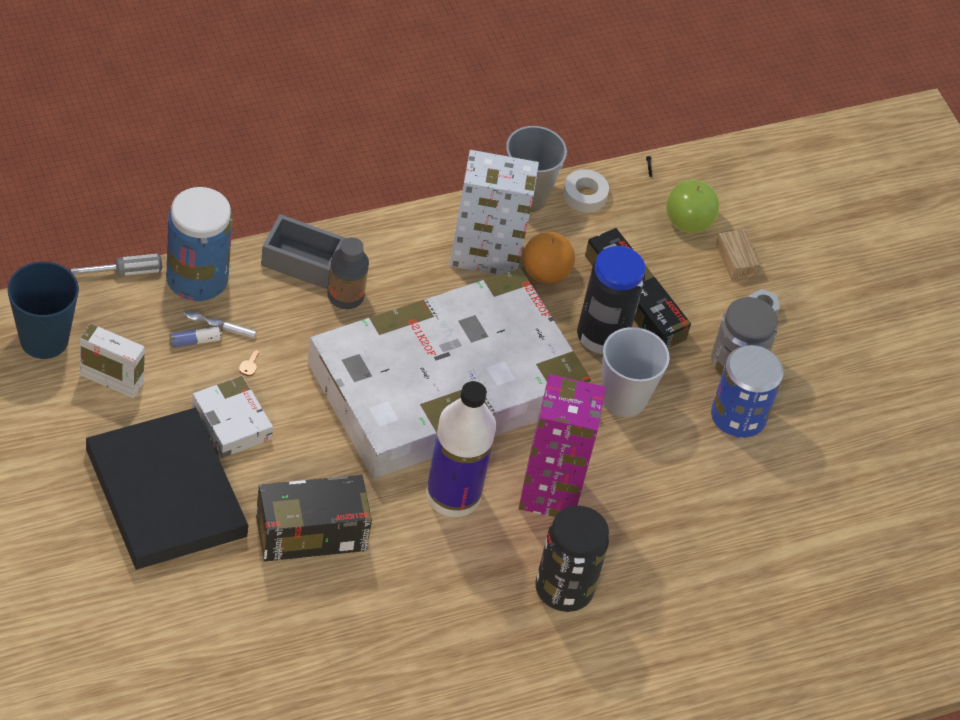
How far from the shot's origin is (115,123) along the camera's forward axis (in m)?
4.522

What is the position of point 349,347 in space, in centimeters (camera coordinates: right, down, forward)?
(-16.6, -1.6, 332.0)

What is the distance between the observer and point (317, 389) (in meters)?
3.345

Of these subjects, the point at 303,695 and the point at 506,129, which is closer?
the point at 303,695

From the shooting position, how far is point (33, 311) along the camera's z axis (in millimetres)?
3335

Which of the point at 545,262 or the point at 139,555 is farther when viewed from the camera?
the point at 545,262

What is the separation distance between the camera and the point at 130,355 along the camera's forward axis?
127.72 inches

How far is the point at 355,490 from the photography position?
10.413 feet

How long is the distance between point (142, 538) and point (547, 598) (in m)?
0.494

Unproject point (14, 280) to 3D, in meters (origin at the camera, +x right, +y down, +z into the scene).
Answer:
(-0.581, -0.099, 3.267)

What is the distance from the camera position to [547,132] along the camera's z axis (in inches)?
138.87

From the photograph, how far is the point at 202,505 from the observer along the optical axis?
318.6cm

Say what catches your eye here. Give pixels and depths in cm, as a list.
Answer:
- cup [632, 369]: 339.2 cm
- key [249, 365]: 335.0 cm

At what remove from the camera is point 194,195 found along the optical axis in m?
3.324

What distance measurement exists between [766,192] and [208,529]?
97.0 cm

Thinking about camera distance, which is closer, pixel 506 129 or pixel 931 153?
pixel 931 153

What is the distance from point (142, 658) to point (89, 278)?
572 mm

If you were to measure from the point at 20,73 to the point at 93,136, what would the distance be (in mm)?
191
